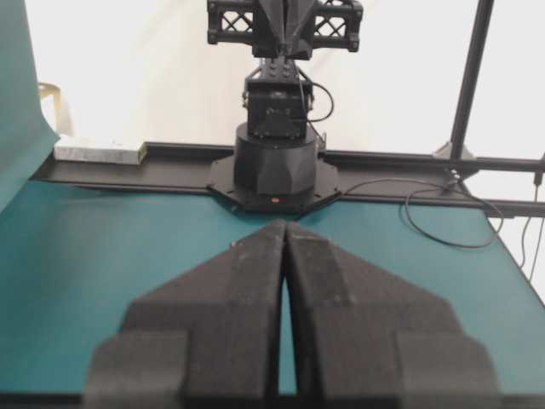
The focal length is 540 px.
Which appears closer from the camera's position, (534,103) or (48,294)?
(48,294)

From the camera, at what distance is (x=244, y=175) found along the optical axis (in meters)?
0.77

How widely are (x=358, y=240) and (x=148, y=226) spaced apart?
0.914 ft

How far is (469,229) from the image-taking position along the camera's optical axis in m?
0.76

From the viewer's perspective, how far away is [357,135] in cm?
108.9

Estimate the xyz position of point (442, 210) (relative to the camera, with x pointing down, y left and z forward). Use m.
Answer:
(0.013, -0.268, 0.811)

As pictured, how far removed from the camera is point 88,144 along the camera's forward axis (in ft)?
2.88

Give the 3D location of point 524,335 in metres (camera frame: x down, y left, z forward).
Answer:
(0.144, -0.280, 0.578)

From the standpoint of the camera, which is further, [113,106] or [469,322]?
[113,106]

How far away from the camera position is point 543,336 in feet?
1.90

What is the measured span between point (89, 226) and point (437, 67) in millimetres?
688

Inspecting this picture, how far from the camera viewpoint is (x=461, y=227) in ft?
2.53

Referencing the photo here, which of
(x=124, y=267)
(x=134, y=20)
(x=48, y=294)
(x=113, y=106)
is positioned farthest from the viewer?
(x=113, y=106)

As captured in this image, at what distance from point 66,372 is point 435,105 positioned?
2.712 ft

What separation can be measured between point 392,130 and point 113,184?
1.849 feet

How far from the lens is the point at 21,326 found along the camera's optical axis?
53.9 cm

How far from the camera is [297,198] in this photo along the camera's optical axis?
0.76 metres

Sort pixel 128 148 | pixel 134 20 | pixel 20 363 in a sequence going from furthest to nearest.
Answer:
1. pixel 134 20
2. pixel 128 148
3. pixel 20 363

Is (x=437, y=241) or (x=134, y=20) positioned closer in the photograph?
(x=437, y=241)

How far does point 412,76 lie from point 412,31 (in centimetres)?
8.4

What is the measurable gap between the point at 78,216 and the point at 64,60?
45.2 cm

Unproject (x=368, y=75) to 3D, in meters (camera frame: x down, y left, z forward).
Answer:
(-0.239, -0.200, 1.029)

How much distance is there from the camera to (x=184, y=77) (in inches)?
41.13
